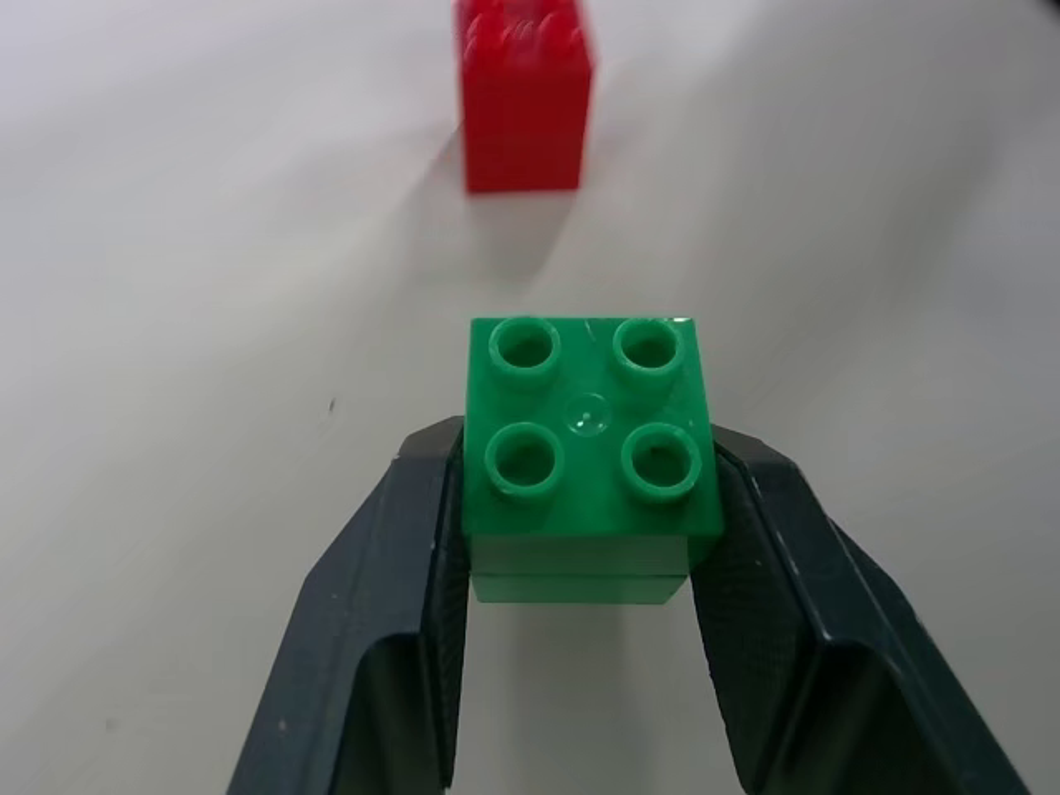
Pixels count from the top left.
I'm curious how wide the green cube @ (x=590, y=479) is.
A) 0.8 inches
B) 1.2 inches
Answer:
B
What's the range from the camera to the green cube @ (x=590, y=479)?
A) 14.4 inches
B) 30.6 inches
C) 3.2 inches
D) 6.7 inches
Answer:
C
